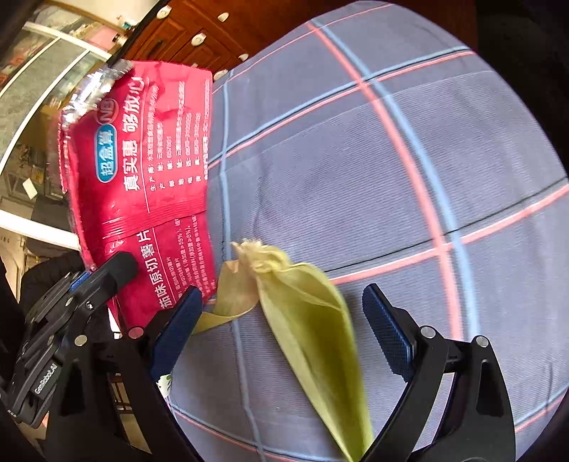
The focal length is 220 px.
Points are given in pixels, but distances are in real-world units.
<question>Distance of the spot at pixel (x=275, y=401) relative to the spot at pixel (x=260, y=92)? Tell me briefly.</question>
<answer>About 30.4 centimeters.</answer>
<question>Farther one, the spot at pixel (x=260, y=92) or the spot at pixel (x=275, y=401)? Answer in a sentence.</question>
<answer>My answer is the spot at pixel (x=260, y=92).</answer>
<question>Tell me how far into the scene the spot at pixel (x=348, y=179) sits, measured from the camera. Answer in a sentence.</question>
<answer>The camera is 13.9 centimeters from the spot at pixel (x=348, y=179).</answer>
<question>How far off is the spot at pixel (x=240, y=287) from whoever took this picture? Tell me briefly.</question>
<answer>16.2 centimeters from the camera.</answer>
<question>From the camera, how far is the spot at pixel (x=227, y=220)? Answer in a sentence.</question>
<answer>That's 19.5 centimeters.</answer>
